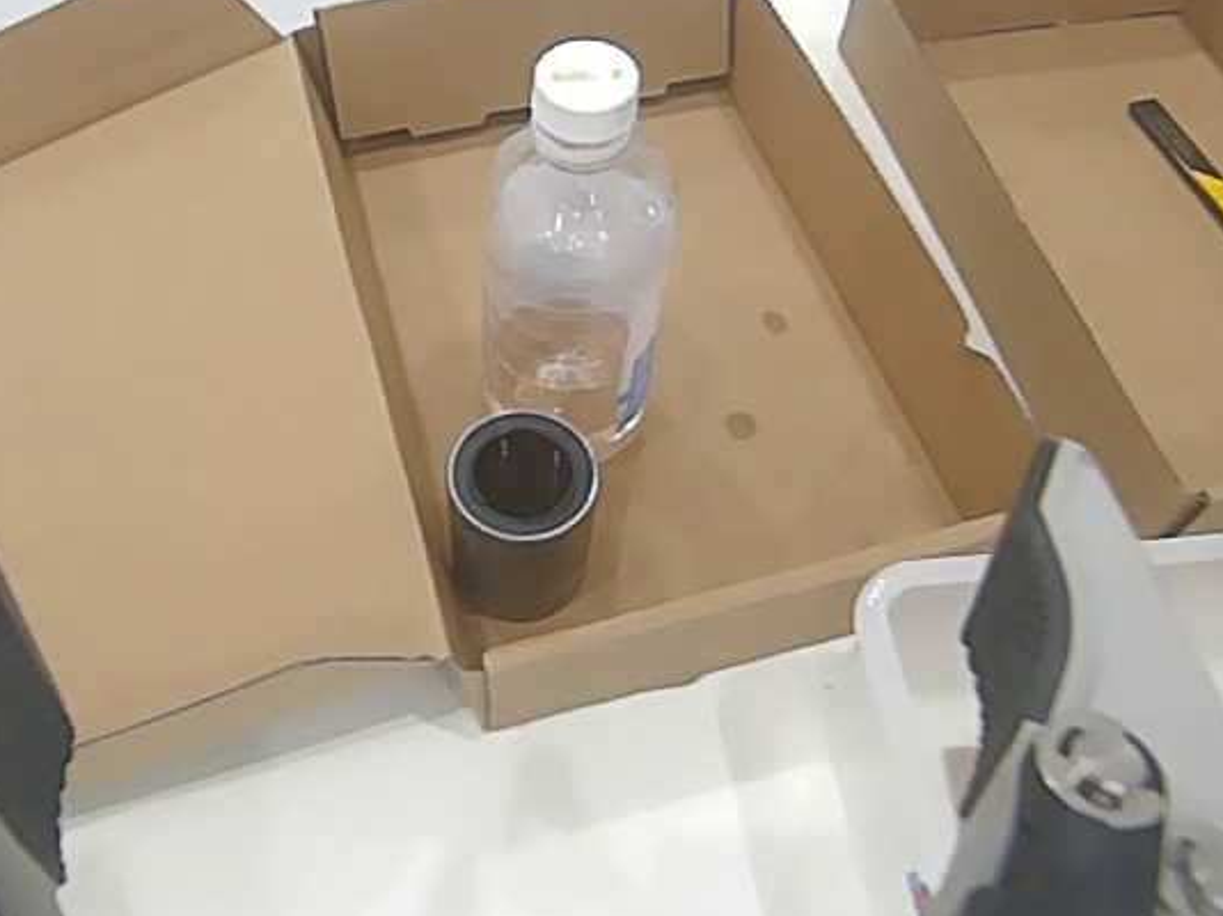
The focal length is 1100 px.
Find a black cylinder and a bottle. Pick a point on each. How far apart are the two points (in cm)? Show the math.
Black cylinder: at (525, 479), depth ≈ 38.3 cm
Bottle: at (576, 262), depth ≈ 34.0 cm
Gap across the image ≈ 7.2 cm
Depth gap = 38.3 - 34.0 = 4.3 cm
Total distance = sqrt(gap across the image^2 + depth gap^2) = sqrt(7.2^2 + 4.3^2) = 8.4 cm
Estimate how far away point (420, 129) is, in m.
0.544
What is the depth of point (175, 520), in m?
0.385
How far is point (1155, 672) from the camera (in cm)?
9.1
